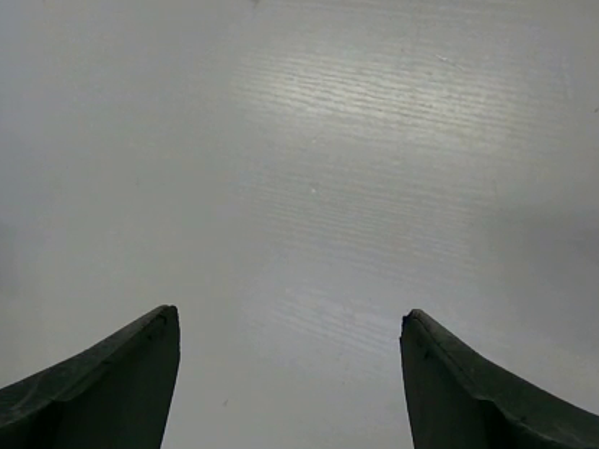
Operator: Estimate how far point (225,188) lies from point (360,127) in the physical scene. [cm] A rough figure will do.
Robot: ~10 centimeters
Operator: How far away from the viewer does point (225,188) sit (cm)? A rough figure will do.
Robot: It's 37 centimeters away.
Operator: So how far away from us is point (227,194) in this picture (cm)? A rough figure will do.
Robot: Approximately 37 centimeters.
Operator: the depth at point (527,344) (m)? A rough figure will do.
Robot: It's about 0.29 meters away.
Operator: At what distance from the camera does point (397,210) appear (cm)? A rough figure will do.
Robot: About 31 centimeters from the camera.
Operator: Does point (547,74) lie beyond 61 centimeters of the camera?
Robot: no
